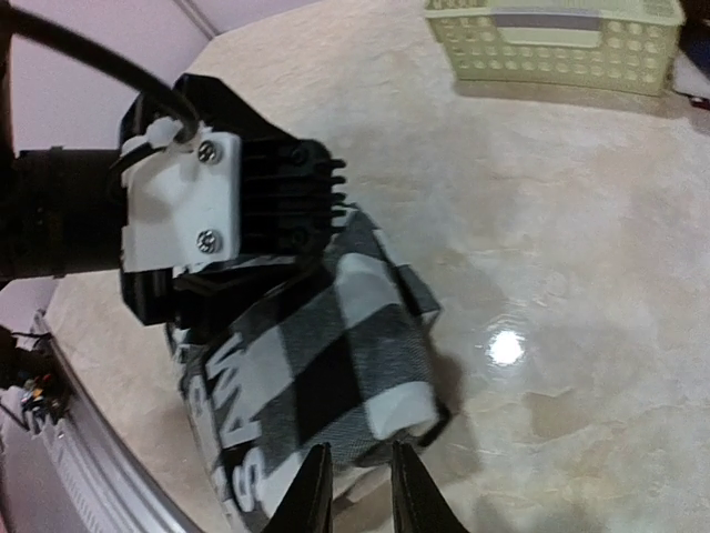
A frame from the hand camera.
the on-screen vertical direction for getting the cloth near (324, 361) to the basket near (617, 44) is up
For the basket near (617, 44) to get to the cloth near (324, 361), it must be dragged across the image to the left.
